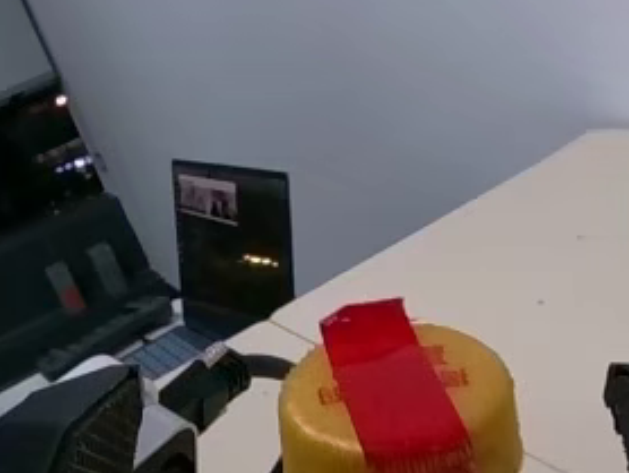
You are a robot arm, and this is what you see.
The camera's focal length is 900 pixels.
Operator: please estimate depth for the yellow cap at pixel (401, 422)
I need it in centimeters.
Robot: ~9.0 cm
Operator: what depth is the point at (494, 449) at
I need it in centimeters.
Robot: ~9.2 cm
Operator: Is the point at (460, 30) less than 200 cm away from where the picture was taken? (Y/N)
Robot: Y
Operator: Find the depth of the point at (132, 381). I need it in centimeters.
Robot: ~9.0 cm
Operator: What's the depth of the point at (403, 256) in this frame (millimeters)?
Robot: ~740 mm
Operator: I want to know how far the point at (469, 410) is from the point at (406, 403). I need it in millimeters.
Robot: ~7 mm
